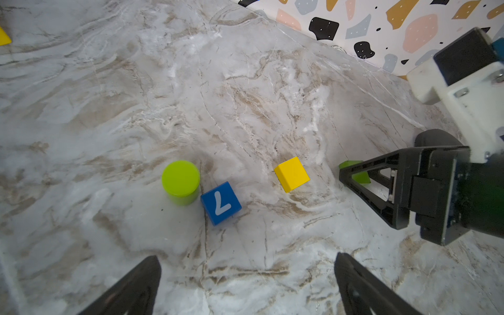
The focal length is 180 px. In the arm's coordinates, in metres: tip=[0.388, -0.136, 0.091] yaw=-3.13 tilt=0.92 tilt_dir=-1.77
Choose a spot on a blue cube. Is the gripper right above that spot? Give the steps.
Blue cube: pixel (220, 203)
Going straight down, the gripper lands at: (224, 262)
Error right in the image: about -0.008 m
Error up in the image: about 0.047 m
Image right, in the arm's axes = (cos(yaw), sin(yaw)) = (cos(-3.13), sin(-3.13)) = (-1.000, -0.012)
Image up, in the arm's axes = (-sin(yaw), cos(yaw)) = (0.012, -1.000)
Move = error right * image right + error up * image up = -0.008 * (-1.000, -0.012) + 0.047 * (0.012, -1.000) = (0.009, -0.047) m
Target = tip + move = (0.388, -0.136) + (0.009, -0.047) = (0.397, -0.183) m
Distance to move = sqrt(0.009^2 + (-0.047)^2) = 0.048 m
Lined up (within 0.02 m)? 0.048 >= 0.02, so no
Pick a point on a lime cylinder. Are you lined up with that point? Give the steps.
Lime cylinder: pixel (180, 181)
Going straight down, the gripper lands at: (224, 262)
Error right in the image: about -0.044 m
Error up in the image: about 0.057 m
Image right, in the arm's axes = (cos(yaw), sin(yaw)) = (cos(-3.13), sin(-3.13)) = (-1.000, -0.012)
Image up, in the arm's axes = (-sin(yaw), cos(yaw)) = (0.012, -1.000)
Move = error right * image right + error up * image up = -0.044 * (-1.000, -0.012) + 0.057 * (0.012, -1.000) = (0.045, -0.056) m
Target = tip + move = (0.388, -0.136) + (0.045, -0.056) = (0.433, -0.192) m
Distance to move = sqrt(0.045^2 + (-0.056)^2) = 0.072 m
Lined up (within 0.02 m)? 0.072 >= 0.02, so no
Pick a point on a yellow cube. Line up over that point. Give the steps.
Yellow cube: pixel (291, 174)
Going straight down, the gripper lands at: (224, 262)
Error right in the image: about 0.070 m
Error up in the image: about 0.082 m
Image right, in the arm's axes = (cos(yaw), sin(yaw)) = (cos(-3.13), sin(-3.13)) = (-1.000, -0.012)
Image up, in the arm's axes = (-sin(yaw), cos(yaw)) = (0.012, -1.000)
Move = error right * image right + error up * image up = 0.070 * (-1.000, -0.012) + 0.082 * (0.012, -1.000) = (-0.069, -0.083) m
Target = tip + move = (0.388, -0.136) + (-0.069, -0.083) = (0.319, -0.219) m
Distance to move = sqrt((-0.069)^2 + (-0.083)^2) = 0.108 m
Lined up already (within 0.02 m)? 0.108 >= 0.02, so no
